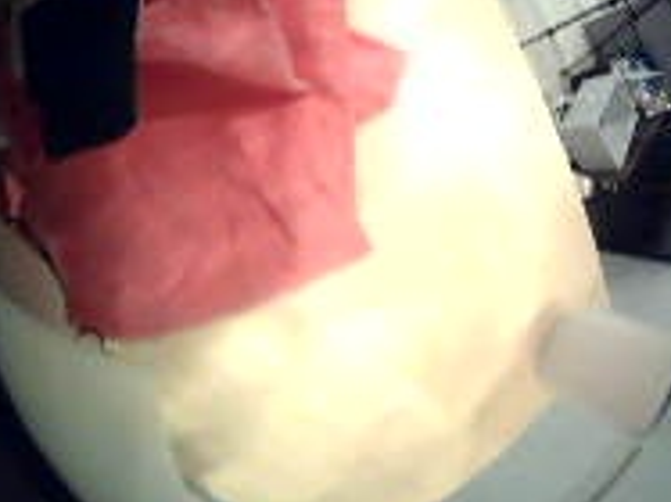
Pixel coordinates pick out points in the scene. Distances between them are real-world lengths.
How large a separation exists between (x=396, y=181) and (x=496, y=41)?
232 millimetres

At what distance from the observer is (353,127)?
0.748ft

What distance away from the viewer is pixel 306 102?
8.37 inches

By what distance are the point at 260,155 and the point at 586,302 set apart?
1.804 feet

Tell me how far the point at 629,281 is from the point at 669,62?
1.341 metres

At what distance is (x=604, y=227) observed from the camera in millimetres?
826

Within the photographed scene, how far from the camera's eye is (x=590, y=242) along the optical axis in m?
0.324

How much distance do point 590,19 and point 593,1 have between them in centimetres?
28.0

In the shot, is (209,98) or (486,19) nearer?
(209,98)

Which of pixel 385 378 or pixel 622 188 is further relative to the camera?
pixel 622 188

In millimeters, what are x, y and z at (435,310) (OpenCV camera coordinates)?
(110, 72, 302)

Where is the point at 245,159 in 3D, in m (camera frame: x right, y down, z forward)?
(-0.077, -0.070, 0.221)

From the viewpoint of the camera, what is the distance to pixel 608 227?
0.806 meters

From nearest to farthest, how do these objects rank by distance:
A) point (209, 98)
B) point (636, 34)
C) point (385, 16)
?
point (209, 98) < point (385, 16) < point (636, 34)

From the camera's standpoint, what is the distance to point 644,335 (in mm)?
213

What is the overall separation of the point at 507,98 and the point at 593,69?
1.496 meters

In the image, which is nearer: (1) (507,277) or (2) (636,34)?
(1) (507,277)

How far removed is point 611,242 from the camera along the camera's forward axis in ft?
2.711

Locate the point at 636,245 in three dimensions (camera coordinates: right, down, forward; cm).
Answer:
(125.5, 8.7, 69.5)

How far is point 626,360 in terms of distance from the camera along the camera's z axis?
8.60 inches

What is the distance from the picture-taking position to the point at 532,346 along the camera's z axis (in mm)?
348

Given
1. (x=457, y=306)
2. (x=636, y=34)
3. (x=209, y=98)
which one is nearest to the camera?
(x=209, y=98)

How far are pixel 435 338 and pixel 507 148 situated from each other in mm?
252
